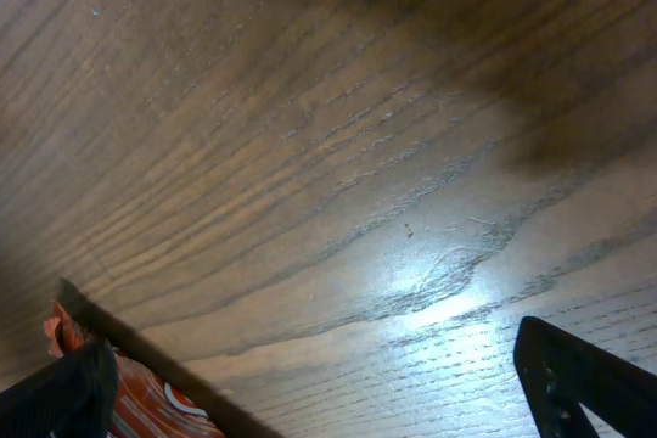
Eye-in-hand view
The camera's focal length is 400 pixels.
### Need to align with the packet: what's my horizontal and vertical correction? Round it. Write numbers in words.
Left eight centimetres / down eleven centimetres.

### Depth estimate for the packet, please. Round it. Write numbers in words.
Twenty-one centimetres.

